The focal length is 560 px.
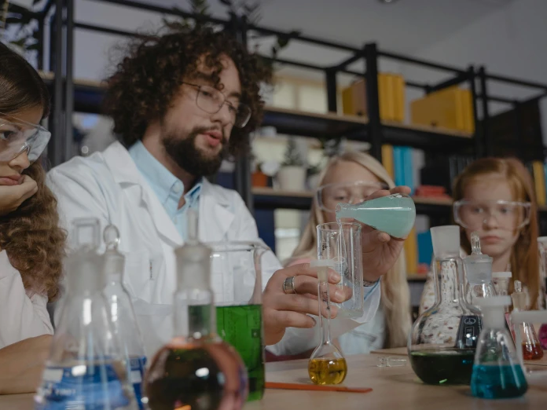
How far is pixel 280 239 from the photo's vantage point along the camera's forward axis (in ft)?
21.0

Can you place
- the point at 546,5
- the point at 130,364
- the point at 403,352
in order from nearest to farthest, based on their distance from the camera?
the point at 130,364 → the point at 403,352 → the point at 546,5

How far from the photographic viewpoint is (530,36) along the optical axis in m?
4.89

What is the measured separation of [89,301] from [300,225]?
5.85 metres

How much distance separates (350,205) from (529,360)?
44cm

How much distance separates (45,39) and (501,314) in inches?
110

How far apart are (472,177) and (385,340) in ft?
2.50

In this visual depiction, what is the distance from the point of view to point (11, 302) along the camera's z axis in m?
1.05

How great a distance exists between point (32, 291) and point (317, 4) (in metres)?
4.27

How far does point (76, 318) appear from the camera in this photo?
517mm

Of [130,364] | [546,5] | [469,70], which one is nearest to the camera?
[130,364]

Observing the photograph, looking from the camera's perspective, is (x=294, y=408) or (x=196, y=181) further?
(x=196, y=181)

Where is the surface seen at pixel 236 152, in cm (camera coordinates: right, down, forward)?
(-17, -25, 266)

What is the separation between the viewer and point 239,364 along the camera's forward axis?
51 centimetres

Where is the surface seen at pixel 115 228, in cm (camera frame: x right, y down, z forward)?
(-16, 2, 57)

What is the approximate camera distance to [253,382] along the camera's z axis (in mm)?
653

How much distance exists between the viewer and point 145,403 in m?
0.60

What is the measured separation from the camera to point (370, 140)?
340 centimetres

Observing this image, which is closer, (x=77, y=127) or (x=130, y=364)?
(x=130, y=364)

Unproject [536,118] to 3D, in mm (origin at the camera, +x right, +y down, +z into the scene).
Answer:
(2124, -702, 4469)

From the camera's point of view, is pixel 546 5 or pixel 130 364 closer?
pixel 130 364

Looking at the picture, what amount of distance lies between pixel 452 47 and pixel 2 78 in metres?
5.11

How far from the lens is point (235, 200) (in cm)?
234
